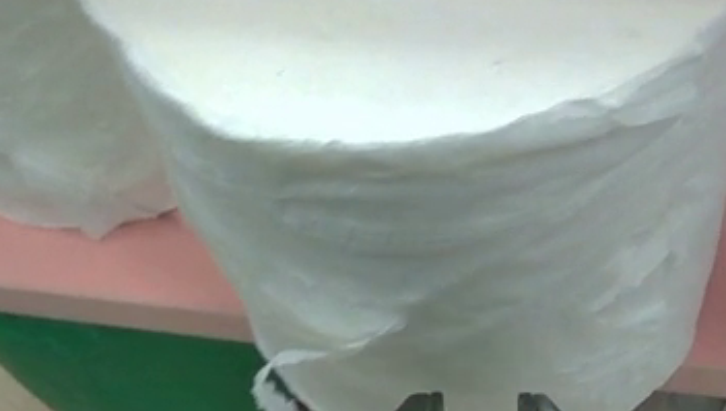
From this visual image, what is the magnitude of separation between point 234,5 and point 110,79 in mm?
84

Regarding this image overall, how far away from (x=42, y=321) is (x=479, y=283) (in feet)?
0.585

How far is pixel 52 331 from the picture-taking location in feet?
0.899

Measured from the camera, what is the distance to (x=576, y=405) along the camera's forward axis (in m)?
0.164

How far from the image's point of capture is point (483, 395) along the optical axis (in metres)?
0.157

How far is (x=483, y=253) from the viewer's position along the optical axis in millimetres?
124

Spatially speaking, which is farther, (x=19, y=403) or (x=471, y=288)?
(x=19, y=403)

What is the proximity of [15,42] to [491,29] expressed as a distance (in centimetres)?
11.3

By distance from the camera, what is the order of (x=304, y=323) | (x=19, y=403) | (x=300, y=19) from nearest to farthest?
(x=300, y=19), (x=304, y=323), (x=19, y=403)

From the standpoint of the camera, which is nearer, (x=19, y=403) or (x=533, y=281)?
(x=533, y=281)

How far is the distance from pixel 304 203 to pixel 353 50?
21 mm

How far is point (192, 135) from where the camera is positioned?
11.9 centimetres

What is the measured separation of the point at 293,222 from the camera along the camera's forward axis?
124 millimetres

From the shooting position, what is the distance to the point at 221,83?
11.7cm

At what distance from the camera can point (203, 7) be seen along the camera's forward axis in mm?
126

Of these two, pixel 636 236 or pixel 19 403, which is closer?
pixel 636 236

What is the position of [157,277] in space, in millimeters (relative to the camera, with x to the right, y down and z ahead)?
(-49, 18, 230)

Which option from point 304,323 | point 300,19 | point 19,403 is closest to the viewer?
point 300,19

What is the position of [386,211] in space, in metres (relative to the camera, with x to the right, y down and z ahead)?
(0.003, 0.001, 0.117)

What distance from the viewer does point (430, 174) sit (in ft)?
0.362

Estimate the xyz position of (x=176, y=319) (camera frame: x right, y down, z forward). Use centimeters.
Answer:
(-4.5, 2.8, 23.1)
